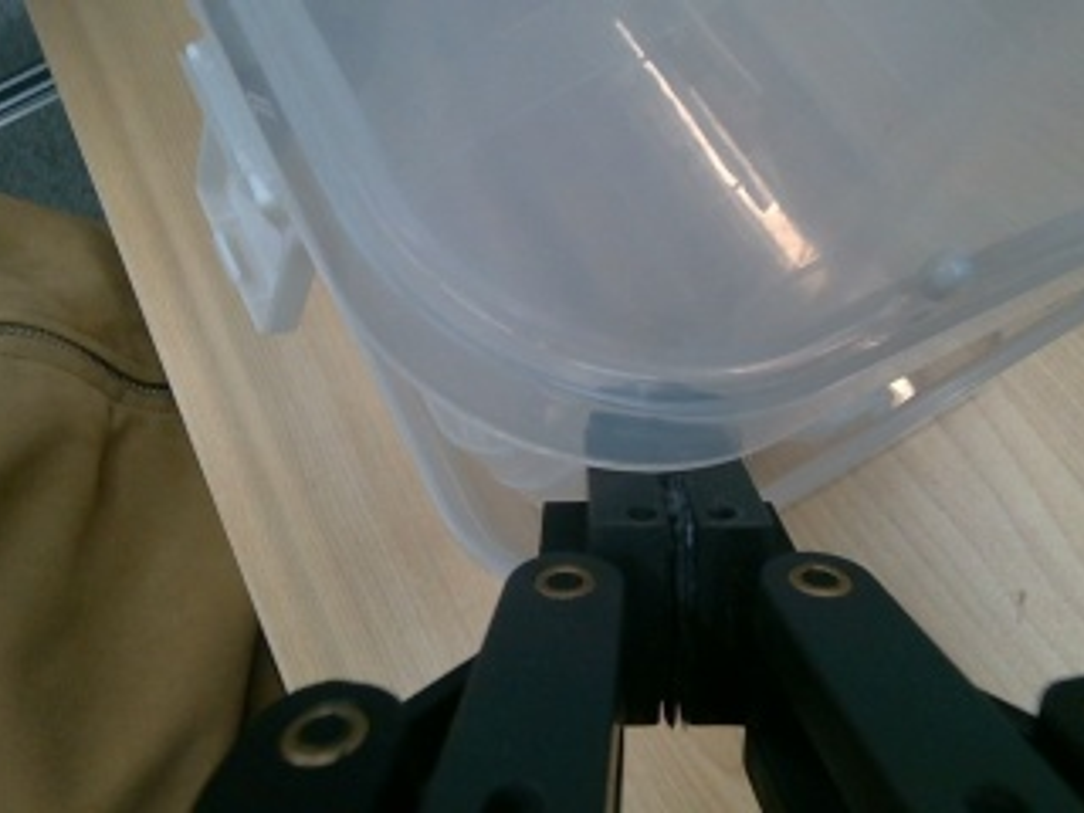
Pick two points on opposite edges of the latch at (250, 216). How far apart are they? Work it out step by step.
Actual size ≈ 8.1 cm
Endpoints: (190, 46), (290, 327)
Size in pixels = sqrt((290 - 190)^2 + (327 - 46)^2) = 298 px
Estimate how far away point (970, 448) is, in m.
0.242
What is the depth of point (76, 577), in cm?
24.1
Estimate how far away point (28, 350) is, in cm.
25.6
